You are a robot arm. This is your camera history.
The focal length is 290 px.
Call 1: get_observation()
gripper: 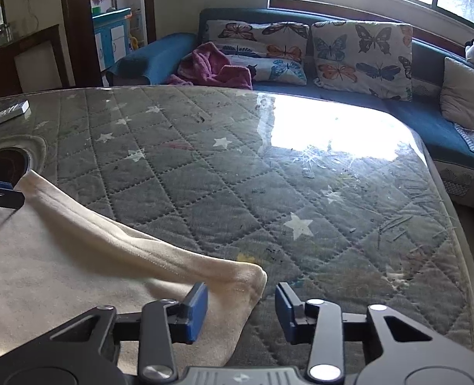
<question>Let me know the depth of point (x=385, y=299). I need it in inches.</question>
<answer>6.9 in.</answer>
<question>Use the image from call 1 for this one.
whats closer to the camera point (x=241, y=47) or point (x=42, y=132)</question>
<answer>Point (x=42, y=132).</answer>
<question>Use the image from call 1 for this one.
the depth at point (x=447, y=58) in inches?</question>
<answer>50.5 in.</answer>
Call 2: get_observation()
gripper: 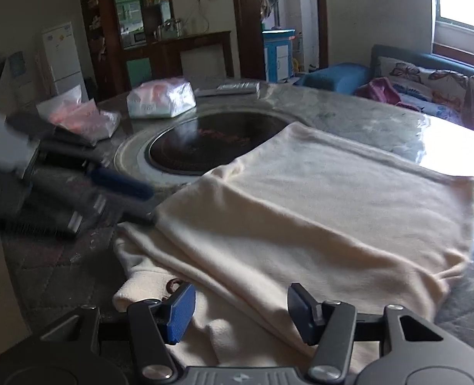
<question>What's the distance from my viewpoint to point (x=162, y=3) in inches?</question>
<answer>111.1 in.</answer>
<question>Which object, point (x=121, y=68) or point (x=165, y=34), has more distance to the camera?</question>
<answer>Point (x=121, y=68).</answer>
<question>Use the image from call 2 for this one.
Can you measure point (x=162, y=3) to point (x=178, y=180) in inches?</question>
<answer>137.1 in.</answer>
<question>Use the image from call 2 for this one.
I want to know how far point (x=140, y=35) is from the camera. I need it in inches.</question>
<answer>167.3 in.</answer>
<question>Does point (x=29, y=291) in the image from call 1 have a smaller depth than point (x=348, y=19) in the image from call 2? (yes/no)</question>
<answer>Yes.</answer>
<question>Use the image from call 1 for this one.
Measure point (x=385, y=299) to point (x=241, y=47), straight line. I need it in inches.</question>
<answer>62.2 in.</answer>
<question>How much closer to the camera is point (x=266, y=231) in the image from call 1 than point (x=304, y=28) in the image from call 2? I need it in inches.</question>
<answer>139.3 in.</answer>
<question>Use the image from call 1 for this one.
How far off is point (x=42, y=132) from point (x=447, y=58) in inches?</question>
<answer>79.2 in.</answer>
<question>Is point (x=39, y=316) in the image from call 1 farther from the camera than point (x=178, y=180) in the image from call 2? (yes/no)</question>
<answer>No.</answer>
